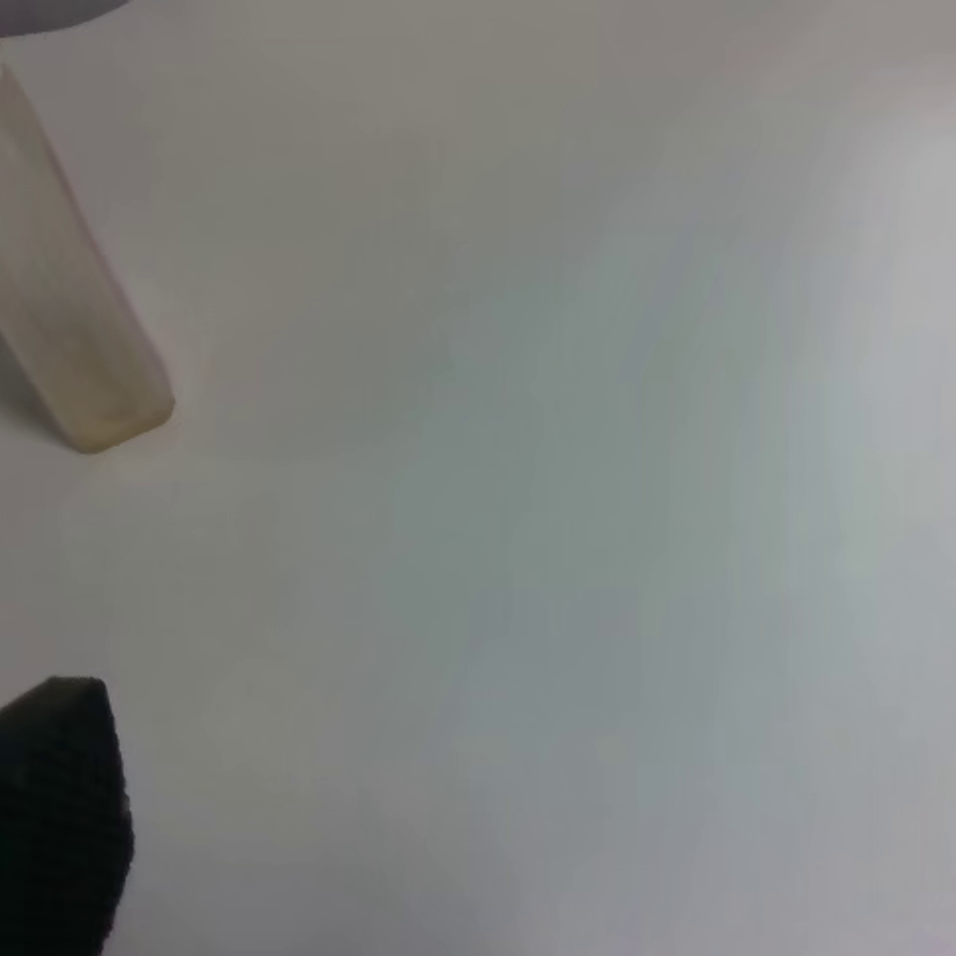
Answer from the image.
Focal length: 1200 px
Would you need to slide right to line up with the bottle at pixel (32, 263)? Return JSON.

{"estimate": false}

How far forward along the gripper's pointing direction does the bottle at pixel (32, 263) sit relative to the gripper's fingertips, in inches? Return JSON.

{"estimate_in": 13.2}

